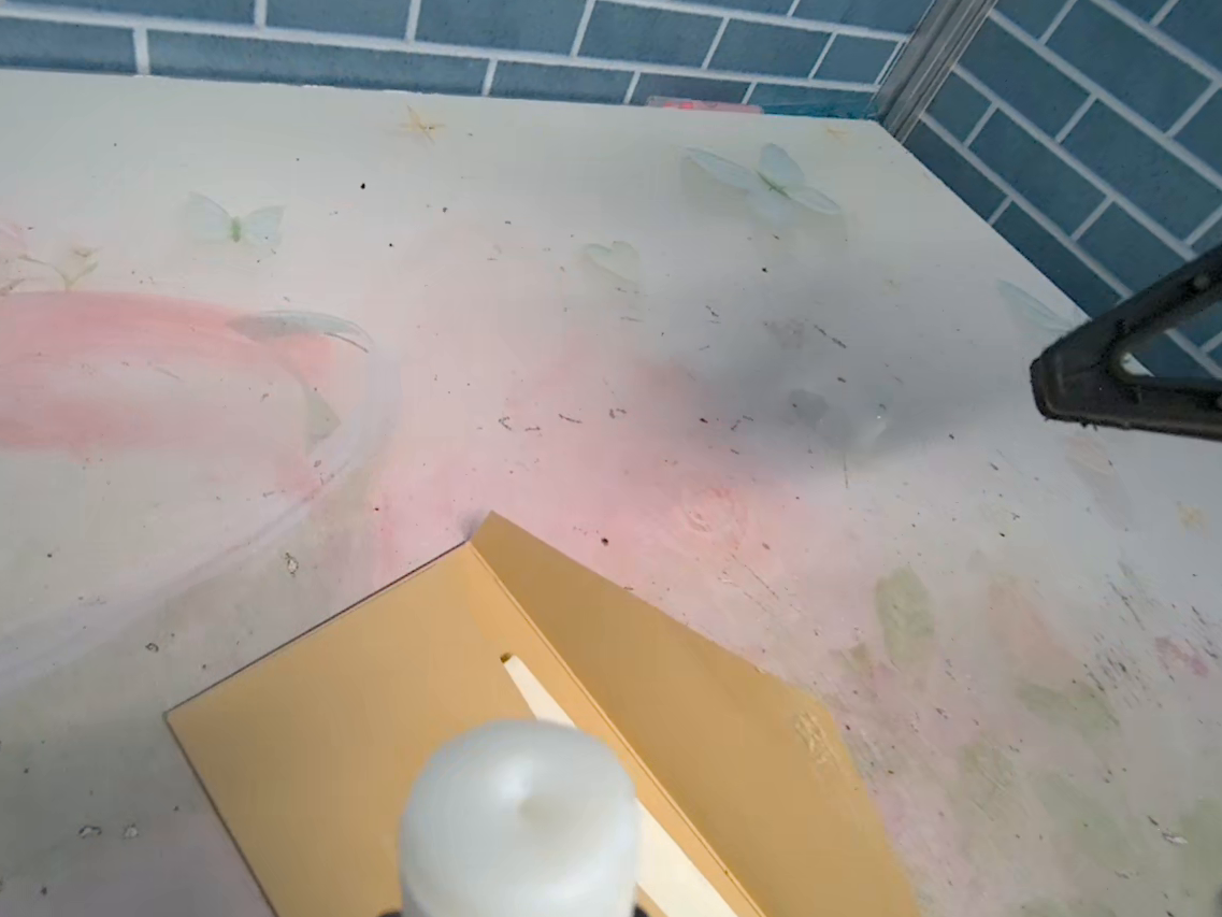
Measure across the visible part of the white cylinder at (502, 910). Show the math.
Actual size: about 2.1 cm
Endpoints: (402, 907), (632, 915)
Size in the image = sqrt((632 - 402)^2 + (915 - 907)^2) = 230 px
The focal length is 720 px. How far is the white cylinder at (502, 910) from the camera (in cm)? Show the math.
Depth = focal length * actual size / size in the image = 720 * 2.1 / 230 = 6.6 cm
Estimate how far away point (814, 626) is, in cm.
28.9
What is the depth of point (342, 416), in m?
0.28
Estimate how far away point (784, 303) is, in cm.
42.3
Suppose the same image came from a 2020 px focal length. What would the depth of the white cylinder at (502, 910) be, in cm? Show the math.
Depth = focal length * actual size / size in the image = 2020 * 2.1 / 230 = 18.4 cm
